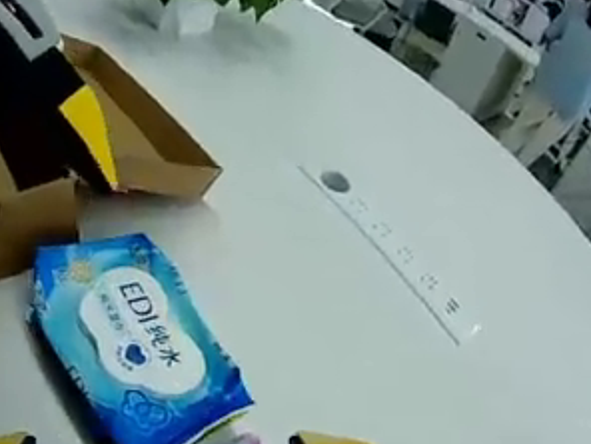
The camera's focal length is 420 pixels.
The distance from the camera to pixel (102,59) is 19.6in.
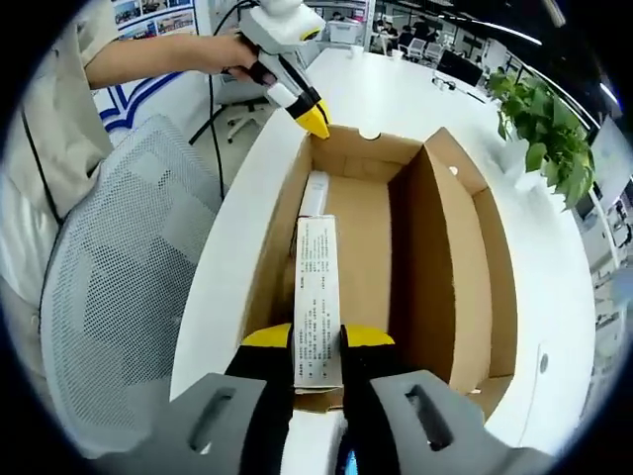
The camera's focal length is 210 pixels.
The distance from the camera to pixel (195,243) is 10.4in.
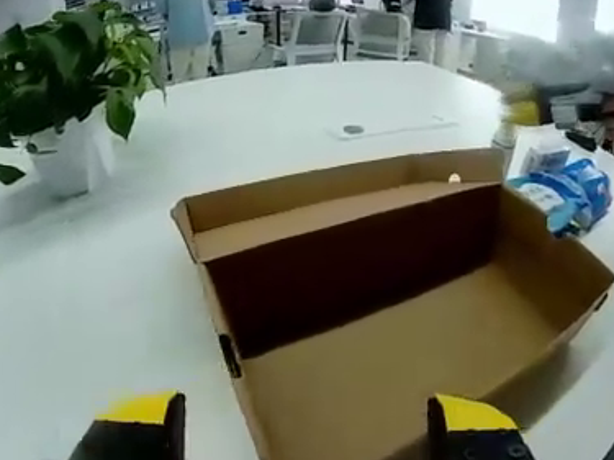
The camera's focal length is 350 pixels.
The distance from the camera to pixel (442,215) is 11.5in.
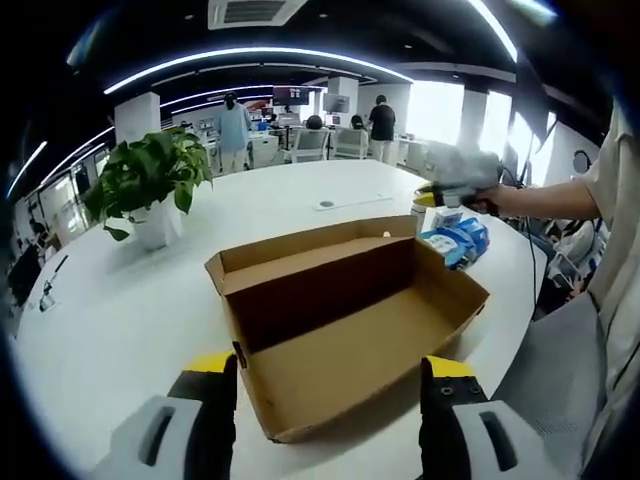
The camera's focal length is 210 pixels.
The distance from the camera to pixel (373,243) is 12.9in.
